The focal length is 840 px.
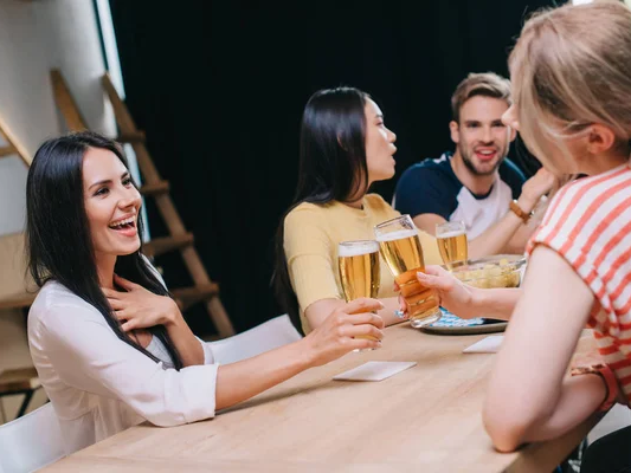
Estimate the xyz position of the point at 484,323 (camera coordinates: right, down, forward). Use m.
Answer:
(0.36, 0.18, 1.77)

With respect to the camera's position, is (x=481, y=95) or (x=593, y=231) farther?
(x=481, y=95)

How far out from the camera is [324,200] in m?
2.47

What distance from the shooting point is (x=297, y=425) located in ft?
4.20

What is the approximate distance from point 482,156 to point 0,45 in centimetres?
277

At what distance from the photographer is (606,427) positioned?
3.03m

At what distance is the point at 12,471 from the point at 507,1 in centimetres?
333

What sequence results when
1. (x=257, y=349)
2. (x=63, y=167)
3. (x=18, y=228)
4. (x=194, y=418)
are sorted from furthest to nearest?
(x=18, y=228) → (x=257, y=349) → (x=63, y=167) → (x=194, y=418)

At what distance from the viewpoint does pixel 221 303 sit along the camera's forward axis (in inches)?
205

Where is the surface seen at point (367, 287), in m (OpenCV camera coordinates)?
(0.10, 0.10, 1.57)

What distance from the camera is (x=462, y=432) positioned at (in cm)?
113

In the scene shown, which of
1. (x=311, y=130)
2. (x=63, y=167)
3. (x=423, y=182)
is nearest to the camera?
(x=63, y=167)

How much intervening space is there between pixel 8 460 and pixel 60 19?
402 cm

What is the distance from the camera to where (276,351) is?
1.49m

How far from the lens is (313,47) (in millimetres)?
4629

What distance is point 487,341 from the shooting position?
5.32 feet

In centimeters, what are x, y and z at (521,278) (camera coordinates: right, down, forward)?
(44, 9, 181)

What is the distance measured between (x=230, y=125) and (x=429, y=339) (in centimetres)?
342

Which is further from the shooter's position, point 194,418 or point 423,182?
point 423,182

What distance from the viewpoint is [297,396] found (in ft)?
4.73

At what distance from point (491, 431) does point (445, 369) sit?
17.6 inches

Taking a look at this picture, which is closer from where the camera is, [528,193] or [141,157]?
[528,193]

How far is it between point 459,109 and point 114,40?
9.05 ft
